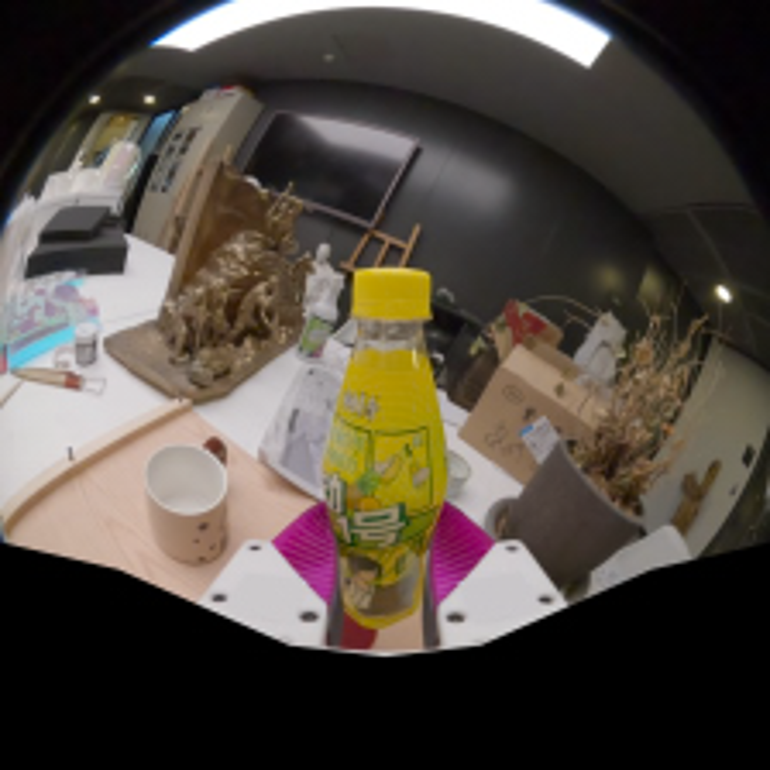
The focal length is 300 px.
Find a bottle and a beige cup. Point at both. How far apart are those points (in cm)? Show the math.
Bottle: at (383, 458), depth: about 10.5 cm
Beige cup: at (187, 486), depth: about 25.3 cm
Offset across the image: about 22.5 cm
Depth offset = 25.3 - 10.5 = 14.8 cm
Total distance = sqrt(offset across the image^2 + depth offset^2) = sqrt(22.5^2 + 14.8^2) = 26.9 cm
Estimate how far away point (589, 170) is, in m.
1.60
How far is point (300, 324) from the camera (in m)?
0.84
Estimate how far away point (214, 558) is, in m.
0.23
